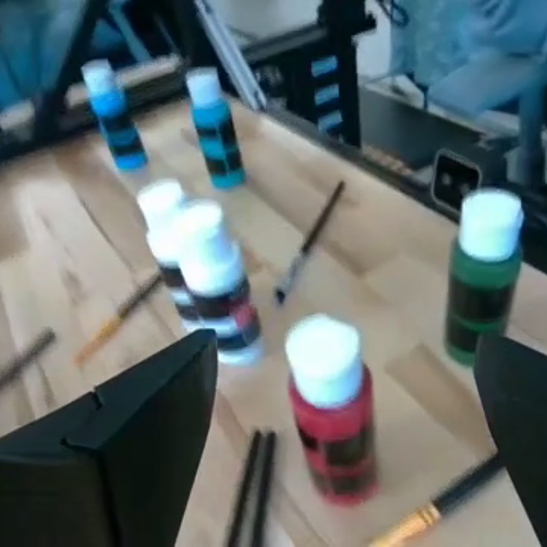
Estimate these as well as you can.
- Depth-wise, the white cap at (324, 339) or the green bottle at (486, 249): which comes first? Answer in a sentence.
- For the white cap at (324, 339) versus the green bottle at (486, 249), closer to the camera is the white cap.
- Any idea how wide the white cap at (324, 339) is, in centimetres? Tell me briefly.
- The white cap at (324, 339) has a width of 2.4 cm.
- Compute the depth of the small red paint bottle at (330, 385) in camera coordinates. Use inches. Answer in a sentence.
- Along the camera's viewing axis, the small red paint bottle at (330, 385) is 6.8 in out.
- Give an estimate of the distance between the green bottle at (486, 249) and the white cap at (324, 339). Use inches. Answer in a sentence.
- The distance of the green bottle at (486, 249) from the white cap at (324, 339) is about 3.8 in.
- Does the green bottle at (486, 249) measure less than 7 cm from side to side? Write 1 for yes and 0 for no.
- 1
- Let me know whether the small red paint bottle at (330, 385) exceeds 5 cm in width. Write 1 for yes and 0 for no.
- 0
